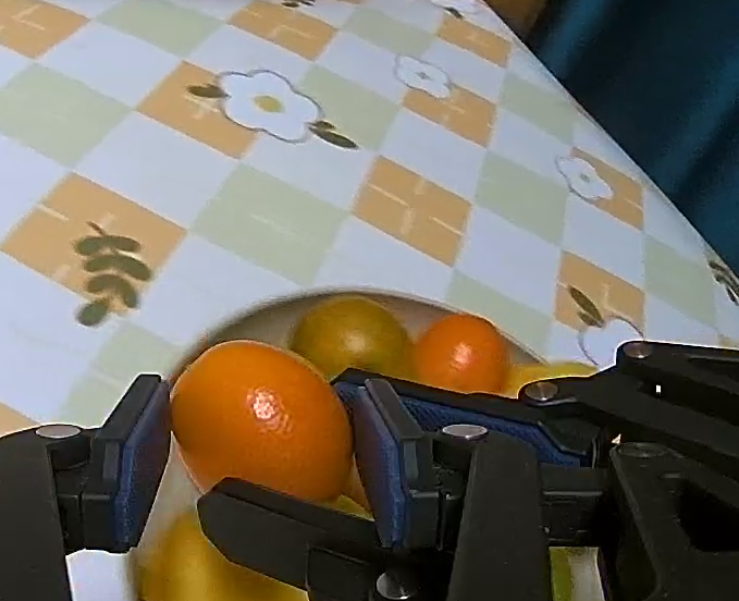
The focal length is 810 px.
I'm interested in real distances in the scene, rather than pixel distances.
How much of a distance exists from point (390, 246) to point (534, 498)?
0.280 meters

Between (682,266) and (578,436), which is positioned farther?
(682,266)

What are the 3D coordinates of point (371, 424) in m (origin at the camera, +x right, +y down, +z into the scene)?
(0.001, 0.020, 0.134)

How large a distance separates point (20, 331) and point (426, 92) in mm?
292

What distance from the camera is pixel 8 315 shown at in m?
0.259

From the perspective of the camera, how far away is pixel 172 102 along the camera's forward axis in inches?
14.50

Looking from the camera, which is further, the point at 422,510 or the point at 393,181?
the point at 393,181

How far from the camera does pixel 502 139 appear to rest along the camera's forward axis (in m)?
0.467

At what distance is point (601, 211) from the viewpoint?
46.3 cm

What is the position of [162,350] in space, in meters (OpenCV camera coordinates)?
(-0.072, 0.018, 0.280)

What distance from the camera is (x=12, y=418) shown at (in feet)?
0.779

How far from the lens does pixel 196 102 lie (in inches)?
14.79

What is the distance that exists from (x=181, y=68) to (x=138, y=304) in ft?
0.512

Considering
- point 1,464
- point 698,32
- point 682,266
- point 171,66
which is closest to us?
point 1,464

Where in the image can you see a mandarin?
(262, 437)

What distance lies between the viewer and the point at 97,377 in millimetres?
261

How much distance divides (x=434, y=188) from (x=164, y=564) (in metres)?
0.259

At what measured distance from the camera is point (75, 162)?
1.040 feet
